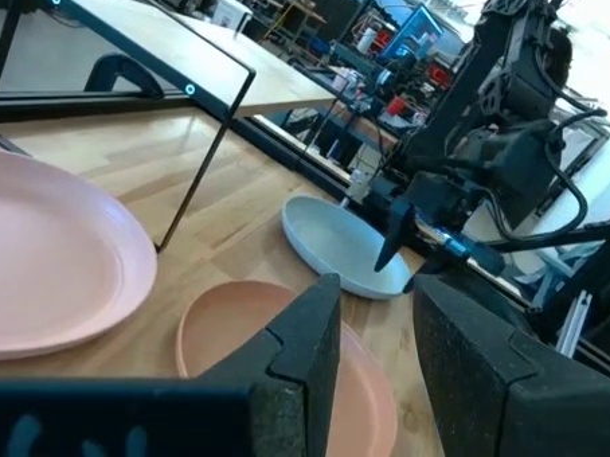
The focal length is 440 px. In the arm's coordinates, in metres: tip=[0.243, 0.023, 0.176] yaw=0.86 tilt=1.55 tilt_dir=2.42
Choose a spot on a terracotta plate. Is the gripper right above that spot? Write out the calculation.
Terracotta plate: at (237, 307)
Going straight down, the gripper lands: below the image
Error right in the image ≈ -0.009 m
Error up in the image ≈ 0.231 m
Image right, in the arm's axes = (cos(yaw), sin(yaw)) = (cos(0.86), sin(0.86)) = (0.652, 0.758)
Image up, in the arm's axes = (-sin(yaw), cos(yaw)) = (-0.758, 0.652)
Move = error right * image right + error up * image up = -0.009 * (0.652, 0.758) + 0.231 * (-0.758, 0.652) = (-0.181, 0.144) m
Target = tip + move = (0.243, 0.023) + (-0.181, 0.144) = (0.062, 0.167) m
Length of the move = sqrt((-0.181)^2 + 0.144^2) = 0.231 m
Lined up (within 0.02 m)? 0.231 >= 0.02, so no
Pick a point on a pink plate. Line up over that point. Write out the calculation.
Pink plate: at (34, 261)
Going straight down, the gripper lands: below the image
Error right in the image ≈ -0.153 m
Error up in the image ≈ 0.178 m
Image right, in the arm's axes = (cos(yaw), sin(yaw)) = (cos(0.86), sin(0.86)) = (0.652, 0.758)
Image up, in the arm's axes = (-sin(yaw), cos(yaw)) = (-0.758, 0.652)
Move = error right * image right + error up * image up = -0.153 * (0.652, 0.758) + 0.178 * (-0.758, 0.652) = (-0.235, 0.000) m
Target = tip + move = (0.243, 0.023) + (-0.235, 0.000) = (0.008, 0.023) m
Length of the move = sqrt((-0.235)^2 + 0.000^2) = 0.235 m
Lined up before the move (within 0.02 m)? 0.235 >= 0.02, so no
